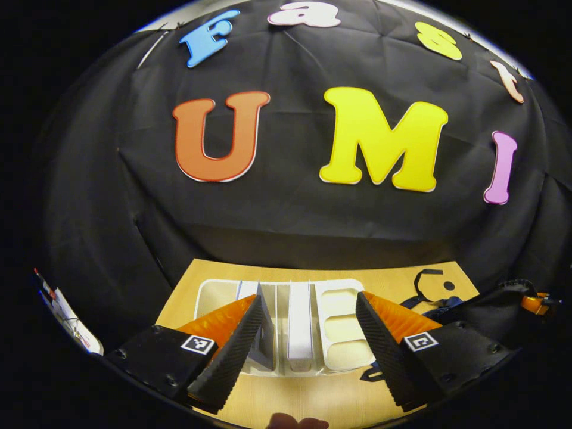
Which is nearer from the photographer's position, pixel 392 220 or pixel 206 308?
pixel 206 308

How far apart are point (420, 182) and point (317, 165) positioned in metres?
0.31

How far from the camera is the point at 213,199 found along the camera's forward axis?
0.57 m

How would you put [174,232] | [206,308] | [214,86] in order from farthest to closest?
[174,232], [214,86], [206,308]

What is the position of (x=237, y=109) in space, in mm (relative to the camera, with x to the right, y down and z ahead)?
(-149, -340, 453)

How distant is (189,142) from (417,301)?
2.931 ft

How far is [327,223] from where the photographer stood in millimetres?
557

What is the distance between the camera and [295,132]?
0.46 m

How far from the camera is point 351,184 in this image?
490 mm

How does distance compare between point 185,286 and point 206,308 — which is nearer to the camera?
point 206,308

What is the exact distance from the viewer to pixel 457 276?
1.504 feet

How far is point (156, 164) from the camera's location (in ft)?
1.77

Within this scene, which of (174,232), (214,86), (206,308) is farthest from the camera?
(174,232)

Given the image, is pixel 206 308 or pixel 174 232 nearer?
pixel 206 308

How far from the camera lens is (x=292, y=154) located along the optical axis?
48.9cm

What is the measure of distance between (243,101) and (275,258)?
57.5 cm

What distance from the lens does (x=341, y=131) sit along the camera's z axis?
433 millimetres

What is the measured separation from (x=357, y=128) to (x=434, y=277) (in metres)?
0.62

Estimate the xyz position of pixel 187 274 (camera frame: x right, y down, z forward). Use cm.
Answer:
(-34.0, 22.6, 55.5)

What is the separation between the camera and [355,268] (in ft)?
1.96

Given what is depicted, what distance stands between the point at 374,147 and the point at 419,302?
0.53 meters

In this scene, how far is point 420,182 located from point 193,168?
27.42 inches

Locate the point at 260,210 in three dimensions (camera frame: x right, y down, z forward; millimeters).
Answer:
(-80, -13, 577)
